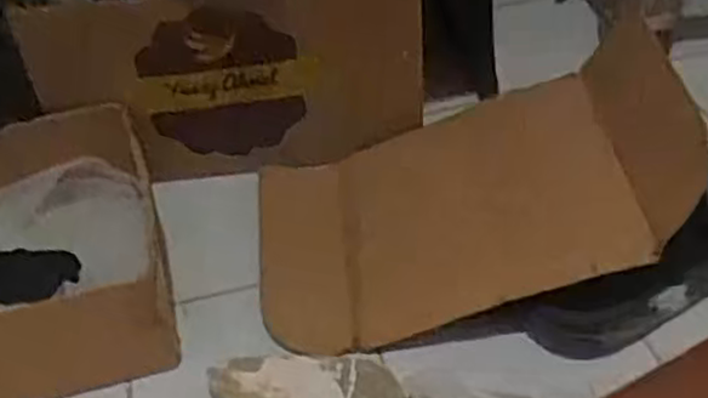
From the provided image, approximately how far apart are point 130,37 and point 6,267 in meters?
0.233

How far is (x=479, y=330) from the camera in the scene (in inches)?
26.56

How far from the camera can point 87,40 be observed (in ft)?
2.522

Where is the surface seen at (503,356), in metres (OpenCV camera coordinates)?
(0.119, 0.125, 0.676)

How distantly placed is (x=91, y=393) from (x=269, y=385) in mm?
144

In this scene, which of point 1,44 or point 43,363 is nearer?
point 43,363

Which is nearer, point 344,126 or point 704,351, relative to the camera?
point 704,351

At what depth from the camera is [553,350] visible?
0.672 metres

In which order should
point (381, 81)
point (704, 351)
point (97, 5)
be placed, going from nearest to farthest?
1. point (704, 351)
2. point (97, 5)
3. point (381, 81)

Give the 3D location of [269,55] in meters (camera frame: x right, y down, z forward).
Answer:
(-0.078, -0.132, 0.791)

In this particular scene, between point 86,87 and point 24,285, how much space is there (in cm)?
19.4

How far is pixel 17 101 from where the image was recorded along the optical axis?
0.811m

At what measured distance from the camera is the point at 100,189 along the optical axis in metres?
0.830

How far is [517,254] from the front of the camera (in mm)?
908

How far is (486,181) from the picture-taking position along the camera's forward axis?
0.870 m

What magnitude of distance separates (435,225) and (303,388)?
0.308 metres

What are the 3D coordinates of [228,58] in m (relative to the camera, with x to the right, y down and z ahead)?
(-0.115, -0.128, 0.789)

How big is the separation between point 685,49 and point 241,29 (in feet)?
1.686

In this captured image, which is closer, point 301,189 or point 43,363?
point 43,363

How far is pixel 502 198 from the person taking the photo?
88.0 centimetres

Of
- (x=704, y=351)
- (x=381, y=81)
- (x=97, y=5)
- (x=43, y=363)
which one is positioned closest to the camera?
(x=704, y=351)

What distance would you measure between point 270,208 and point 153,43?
0.665 ft

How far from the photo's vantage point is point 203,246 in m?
0.940
